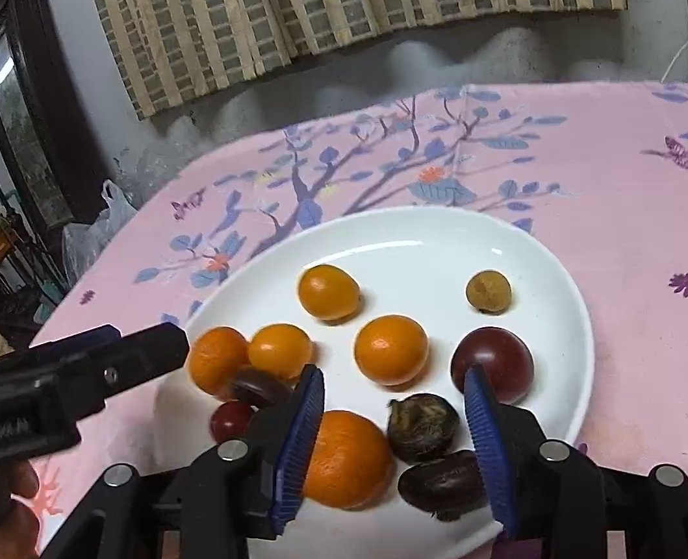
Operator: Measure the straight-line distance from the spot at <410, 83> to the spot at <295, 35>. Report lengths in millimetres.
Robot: My estimate is 320 millimetres.
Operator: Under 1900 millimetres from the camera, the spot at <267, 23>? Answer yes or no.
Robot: yes
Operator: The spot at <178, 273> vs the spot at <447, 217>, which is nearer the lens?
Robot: The spot at <447, 217> sits closer.
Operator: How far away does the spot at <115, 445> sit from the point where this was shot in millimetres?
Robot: It's 253 millimetres away.
